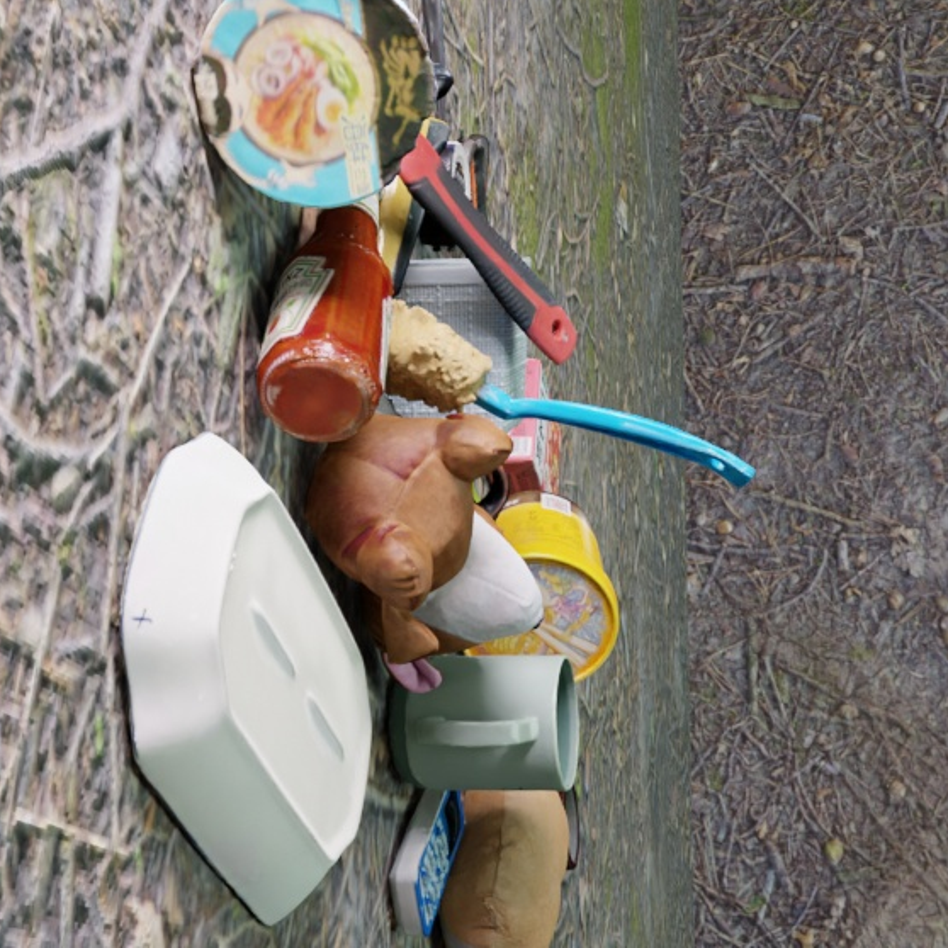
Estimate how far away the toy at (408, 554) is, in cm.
87.1
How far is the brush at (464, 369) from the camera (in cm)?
89.5
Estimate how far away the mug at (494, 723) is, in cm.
95.2
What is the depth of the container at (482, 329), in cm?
99.6
